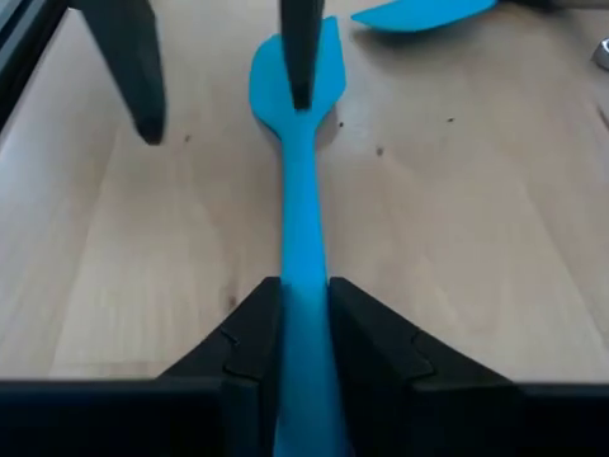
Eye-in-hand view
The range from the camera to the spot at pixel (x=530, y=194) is 4.4 inches.
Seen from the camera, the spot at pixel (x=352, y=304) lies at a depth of 3.5 inches.
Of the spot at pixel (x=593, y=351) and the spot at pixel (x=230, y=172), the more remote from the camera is the spot at pixel (x=230, y=172).
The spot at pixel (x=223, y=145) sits 4.8 inches from the camera.
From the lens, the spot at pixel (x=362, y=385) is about 3.1 inches away.
